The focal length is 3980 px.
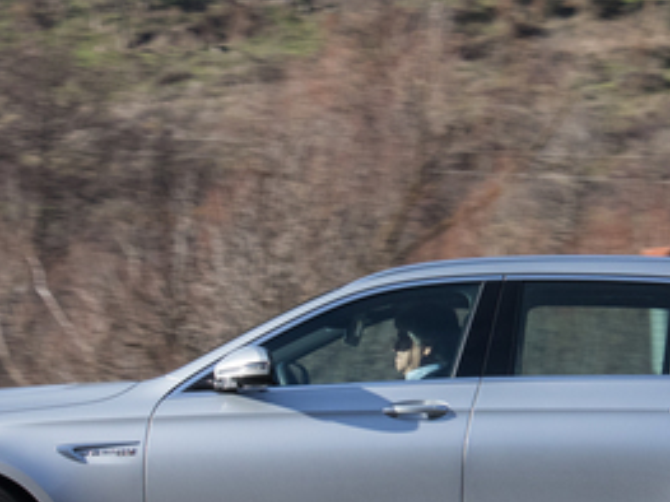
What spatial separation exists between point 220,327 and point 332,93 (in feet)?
56.8

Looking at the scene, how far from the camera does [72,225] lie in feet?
229

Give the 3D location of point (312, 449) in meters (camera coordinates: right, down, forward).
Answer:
(-0.08, 0.74, 14.72)

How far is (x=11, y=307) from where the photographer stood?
6134 cm

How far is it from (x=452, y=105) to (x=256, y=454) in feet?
182

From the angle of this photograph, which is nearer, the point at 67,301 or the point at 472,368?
the point at 472,368

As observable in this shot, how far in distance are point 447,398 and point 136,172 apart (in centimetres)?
6466

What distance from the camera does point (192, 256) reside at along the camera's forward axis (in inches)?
2119

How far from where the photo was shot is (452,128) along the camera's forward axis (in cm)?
6611

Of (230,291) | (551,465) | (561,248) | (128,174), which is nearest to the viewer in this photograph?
(551,465)

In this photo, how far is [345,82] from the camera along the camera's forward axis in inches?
2717

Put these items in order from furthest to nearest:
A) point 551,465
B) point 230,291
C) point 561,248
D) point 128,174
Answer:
point 128,174, point 561,248, point 230,291, point 551,465

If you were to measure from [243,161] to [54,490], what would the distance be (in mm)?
48911

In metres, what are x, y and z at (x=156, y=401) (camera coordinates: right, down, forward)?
(-0.67, 0.57, 15.01)

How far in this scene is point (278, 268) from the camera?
176ft

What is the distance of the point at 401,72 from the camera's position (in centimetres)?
6951

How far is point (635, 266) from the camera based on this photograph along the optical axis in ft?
50.7

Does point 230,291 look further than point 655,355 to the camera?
Yes

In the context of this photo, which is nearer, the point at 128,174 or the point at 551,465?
the point at 551,465

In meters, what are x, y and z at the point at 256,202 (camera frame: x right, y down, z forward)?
(-1.12, -0.68, 56.31)

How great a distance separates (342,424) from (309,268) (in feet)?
132

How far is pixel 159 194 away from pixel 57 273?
11.7 meters

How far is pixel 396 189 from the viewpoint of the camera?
61.6 metres
